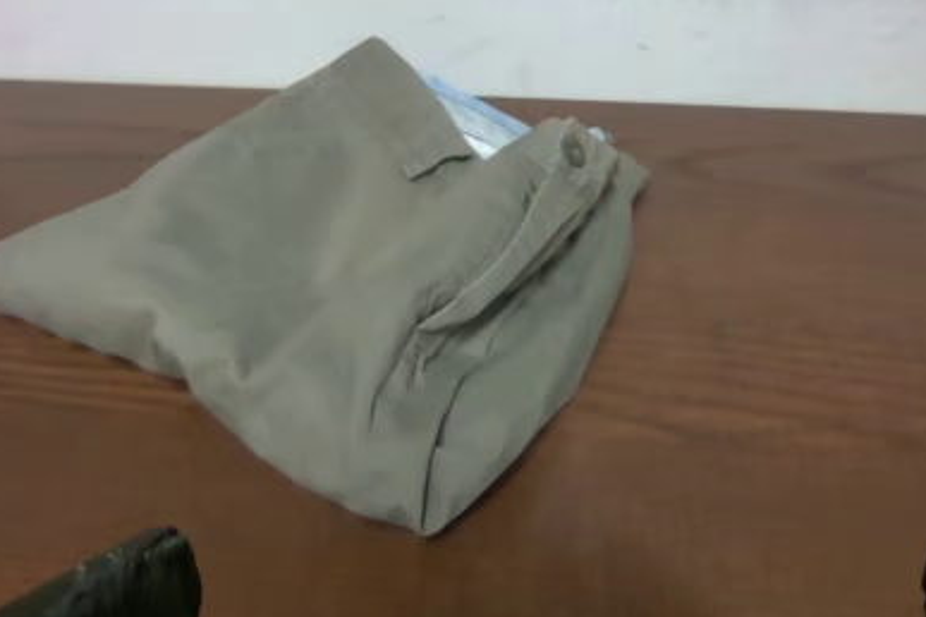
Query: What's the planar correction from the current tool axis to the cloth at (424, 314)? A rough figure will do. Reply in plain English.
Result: Go 2 inches to the left and 3 inches down.
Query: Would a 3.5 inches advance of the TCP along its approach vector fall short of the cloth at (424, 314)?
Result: yes
